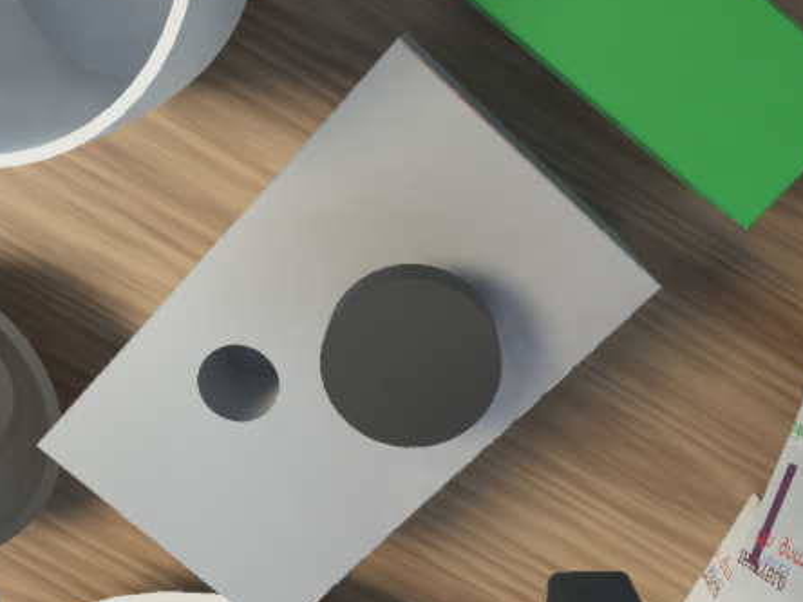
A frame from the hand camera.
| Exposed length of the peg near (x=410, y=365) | 1.0cm |
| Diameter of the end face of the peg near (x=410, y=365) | 3.5cm |
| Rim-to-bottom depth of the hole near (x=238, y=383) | 2.4cm |
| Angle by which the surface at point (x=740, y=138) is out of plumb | 90° |
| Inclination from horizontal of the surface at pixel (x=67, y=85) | 82° |
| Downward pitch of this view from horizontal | 72° |
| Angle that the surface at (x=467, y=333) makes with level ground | 0° |
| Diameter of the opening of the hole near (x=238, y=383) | 1.7cm |
